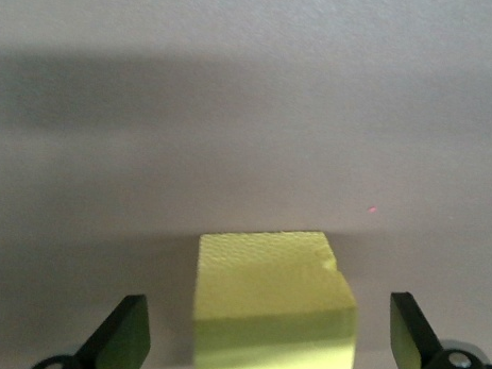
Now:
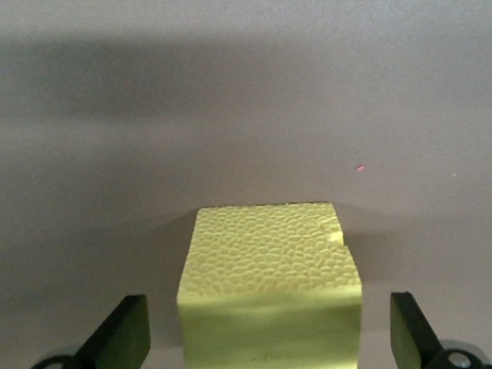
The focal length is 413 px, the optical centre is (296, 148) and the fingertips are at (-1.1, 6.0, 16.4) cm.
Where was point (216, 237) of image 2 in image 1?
[221, 262]
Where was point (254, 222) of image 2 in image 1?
[255, 249]
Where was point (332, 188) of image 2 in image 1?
[326, 216]
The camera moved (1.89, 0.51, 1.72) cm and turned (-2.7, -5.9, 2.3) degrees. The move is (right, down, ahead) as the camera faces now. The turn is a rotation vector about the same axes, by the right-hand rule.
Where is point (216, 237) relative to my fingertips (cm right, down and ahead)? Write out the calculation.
Same point in image 1: (221, 262)
Lens distortion: small
Without the rotation = (221, 262) rotated by (2.7, 5.9, -2.3) degrees = (269, 242)
Shift in x = 269 - 216 = 53 px
Pixels from centre = 269 - 296 = -27 px
Depth = (focal length * move right - pixels from centre * move ahead) / shift = (413 * 1.89 - (-27) * 1.72) / 53 = (780.57 - (-46.44)) / 53 = 827.01 / 53 = 15.6 cm
Right of the camera = (x - centre x) * depth / focal length = (216 - 296) * 15.6 / 413 = -3.0 cm
Down from the camera = (y - centre y) * depth / focal length = (237 - 148) * 15.6 / 413 = 3.4 cm
Offset = (right, down, depth) - fingertips = (-3.0, 3.4, 15.6) - (-1.1, 6.0, 16.4) = (-1.9, -2.6, -0.8) cm
Between the fingers? no
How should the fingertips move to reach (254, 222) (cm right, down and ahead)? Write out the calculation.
Same point in image 1: (255, 249)
Lens distortion: small
Without the rotation = (255, 249) rotated by (2.7, 5.9, -2.3) degrees = (301, 229)
Shift in x = 301 - 254 = 47 px
Pixels from centre = 301 - 296 = 5 px
Depth = (focal length * move right - pixels from centre * move ahead) / shift = (413 * 1.89 - 5 * 1.72) / 47 = (780.57 - 8.6) / 47 = 771.97 / 47 = 16.4 cm
Right of the camera = (x - centre x) * depth / focal length = (254 - 296) * 16.4 / 413 = -1.7 cm
Down from the camera = (y - centre y) * depth / focal length = (222 - 148) * 16.4 / 413 = 2.9 cm
Offset = (right, down, depth) - fingertips = (-1.7, 2.9, 16.4) - (-1.1, 6.0, 16.4) = (-0.6, -3.1, 0.0) cm
Between the fingers? no
